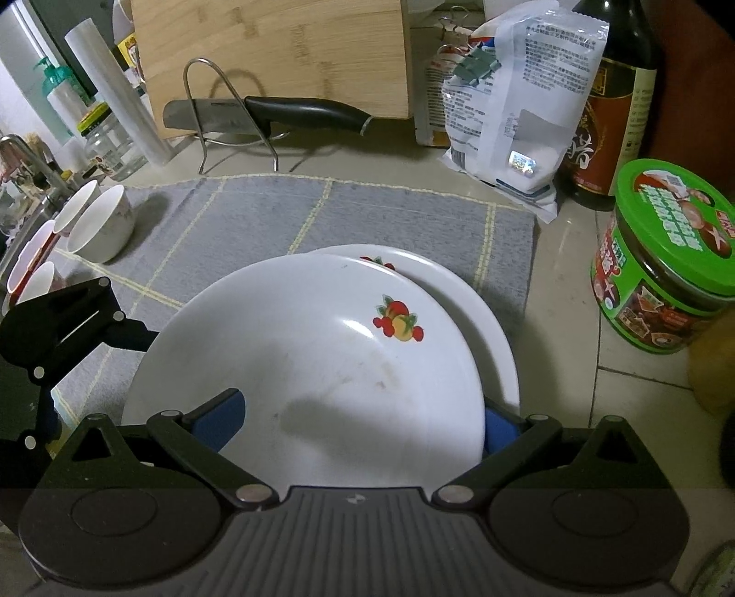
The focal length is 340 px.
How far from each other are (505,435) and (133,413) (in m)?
0.169

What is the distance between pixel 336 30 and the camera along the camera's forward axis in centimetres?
20.6

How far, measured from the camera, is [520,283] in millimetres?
201

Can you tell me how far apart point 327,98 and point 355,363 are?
0.230 metres

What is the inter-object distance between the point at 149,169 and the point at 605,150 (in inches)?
24.14

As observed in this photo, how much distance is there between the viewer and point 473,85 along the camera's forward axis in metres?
0.194

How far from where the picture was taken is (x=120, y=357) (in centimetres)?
26.0

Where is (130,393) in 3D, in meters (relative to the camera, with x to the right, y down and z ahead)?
(-0.117, 0.041, 0.146)

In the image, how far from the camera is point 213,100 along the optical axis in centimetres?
28.0

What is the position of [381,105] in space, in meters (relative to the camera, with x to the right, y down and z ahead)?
(0.021, -0.169, 0.241)

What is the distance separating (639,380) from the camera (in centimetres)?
15.0

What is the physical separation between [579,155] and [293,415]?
25.2cm

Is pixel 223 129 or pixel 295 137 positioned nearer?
pixel 223 129

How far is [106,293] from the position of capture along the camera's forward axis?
0.168 m

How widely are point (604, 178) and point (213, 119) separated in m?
0.376

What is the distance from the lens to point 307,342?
0.176 meters

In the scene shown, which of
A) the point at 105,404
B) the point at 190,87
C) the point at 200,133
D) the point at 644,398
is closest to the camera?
the point at 644,398

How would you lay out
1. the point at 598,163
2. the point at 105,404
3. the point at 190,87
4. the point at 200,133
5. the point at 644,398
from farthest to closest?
1. the point at 200,133
2. the point at 190,87
3. the point at 105,404
4. the point at 598,163
5. the point at 644,398

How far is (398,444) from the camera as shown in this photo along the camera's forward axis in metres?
0.140

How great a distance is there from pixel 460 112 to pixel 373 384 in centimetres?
20.6

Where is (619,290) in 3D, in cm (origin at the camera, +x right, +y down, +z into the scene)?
(14.8, -1.3, 15.0)

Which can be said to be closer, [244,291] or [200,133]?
[244,291]

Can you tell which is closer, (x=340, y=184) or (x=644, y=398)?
(x=644, y=398)
